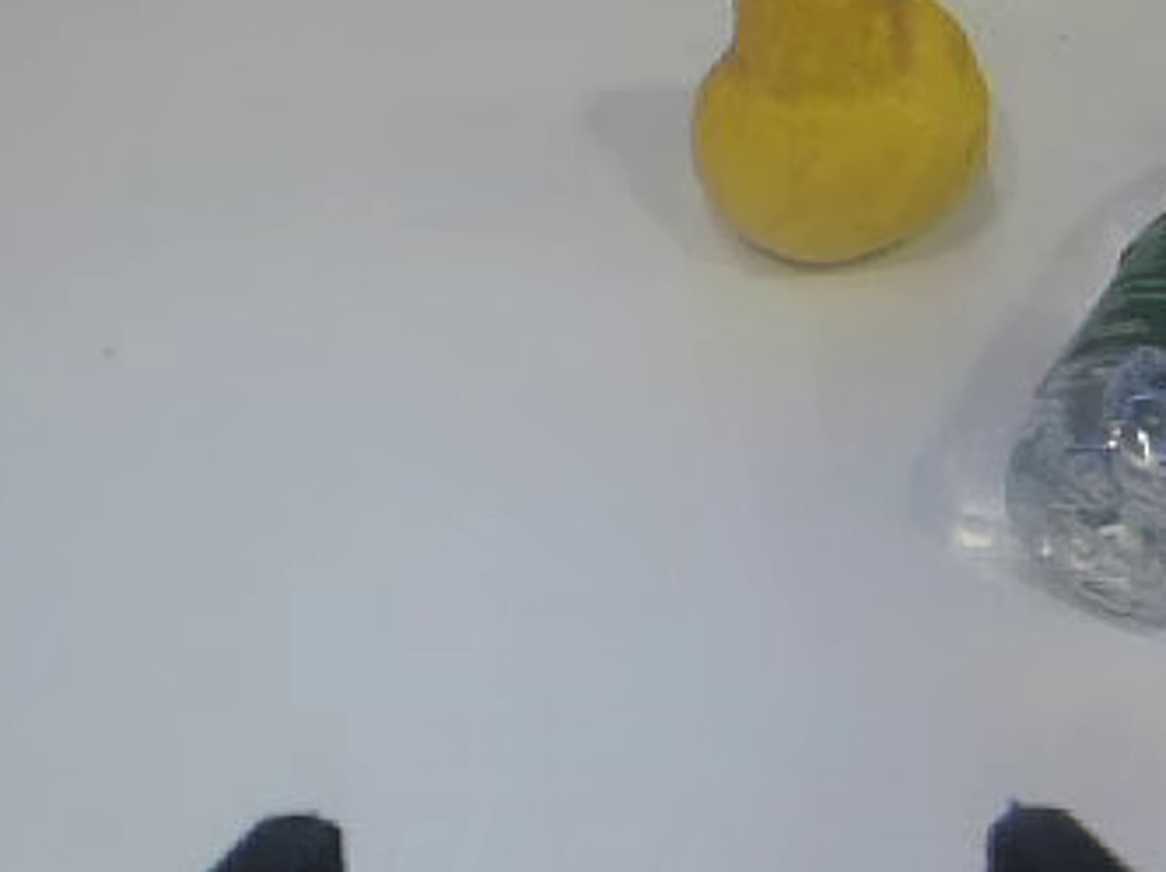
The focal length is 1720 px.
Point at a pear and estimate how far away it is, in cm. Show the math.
Position in the image: (838, 89)
Opposite edges: (718, 60), (986, 152)
Size in pixels = √((986 - 718)² + (152 - 60)²) = 283 px
Real size ≈ 7.0 cm
Depth = focal length · real size / size in pixels = 1720 · 7.0 / 283 = 42.5 cm
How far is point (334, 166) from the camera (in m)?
0.477
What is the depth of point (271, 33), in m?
0.509
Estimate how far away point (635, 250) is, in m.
0.457
